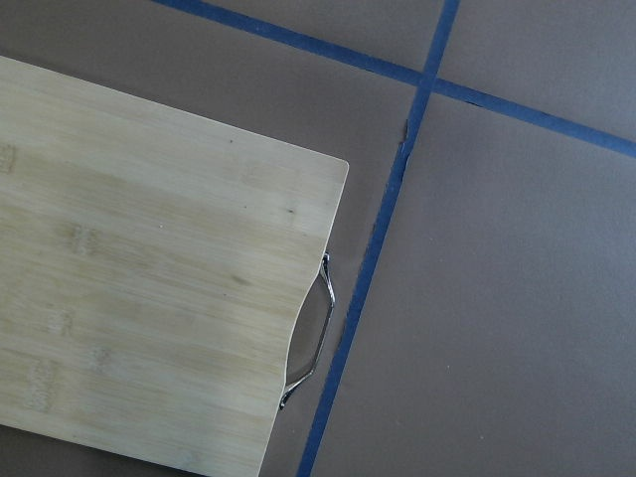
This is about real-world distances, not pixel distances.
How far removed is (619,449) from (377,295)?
0.229 m

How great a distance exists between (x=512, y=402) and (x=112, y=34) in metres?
0.392

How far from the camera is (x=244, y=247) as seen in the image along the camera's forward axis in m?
0.316

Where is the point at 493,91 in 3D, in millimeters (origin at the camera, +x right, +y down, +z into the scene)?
(125, -104, 330)

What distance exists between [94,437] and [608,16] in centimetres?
47.4

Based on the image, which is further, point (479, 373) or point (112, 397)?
point (479, 373)

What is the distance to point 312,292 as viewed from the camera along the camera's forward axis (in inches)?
13.04

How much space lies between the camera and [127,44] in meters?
0.314

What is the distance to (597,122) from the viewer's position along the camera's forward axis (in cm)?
33.5

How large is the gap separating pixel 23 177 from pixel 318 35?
0.725 feet

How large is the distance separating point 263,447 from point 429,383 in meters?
0.130

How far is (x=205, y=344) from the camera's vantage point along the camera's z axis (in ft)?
1.050

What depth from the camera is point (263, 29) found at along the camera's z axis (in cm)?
31.8

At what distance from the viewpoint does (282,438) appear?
0.340m

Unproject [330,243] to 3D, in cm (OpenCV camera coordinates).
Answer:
(0.8, 0.5, 33.1)

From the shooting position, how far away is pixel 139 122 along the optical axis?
1.010 ft

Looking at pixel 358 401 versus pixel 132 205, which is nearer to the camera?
pixel 132 205

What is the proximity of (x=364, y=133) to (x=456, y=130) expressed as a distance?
6.7 cm

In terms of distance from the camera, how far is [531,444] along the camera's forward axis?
0.352m

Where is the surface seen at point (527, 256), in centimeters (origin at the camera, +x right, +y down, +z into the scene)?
(15.4, 1.5, 34.0)
